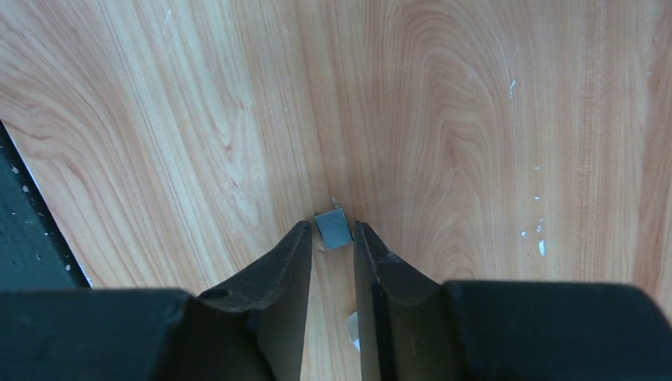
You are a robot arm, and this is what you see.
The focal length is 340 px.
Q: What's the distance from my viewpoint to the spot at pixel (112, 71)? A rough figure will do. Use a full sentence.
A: Relative to the camera, the spot at pixel (112, 71) sits at a depth of 13 centimeters.
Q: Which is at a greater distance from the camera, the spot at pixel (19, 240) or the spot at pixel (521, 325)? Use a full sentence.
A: Of the spot at pixel (19, 240) and the spot at pixel (521, 325), the camera is farther from the spot at pixel (19, 240).
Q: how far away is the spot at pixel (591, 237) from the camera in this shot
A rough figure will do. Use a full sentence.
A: Seen from the camera, the spot at pixel (591, 237) lies at a depth of 16 centimeters.
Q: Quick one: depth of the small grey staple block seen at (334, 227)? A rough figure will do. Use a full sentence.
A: In camera coordinates, the small grey staple block seen at (334, 227) has a depth of 15 centimeters.
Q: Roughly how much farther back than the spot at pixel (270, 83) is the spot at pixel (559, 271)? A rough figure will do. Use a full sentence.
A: Compared with the spot at pixel (270, 83), the spot at pixel (559, 271) is farther from the lens by 4 centimeters.
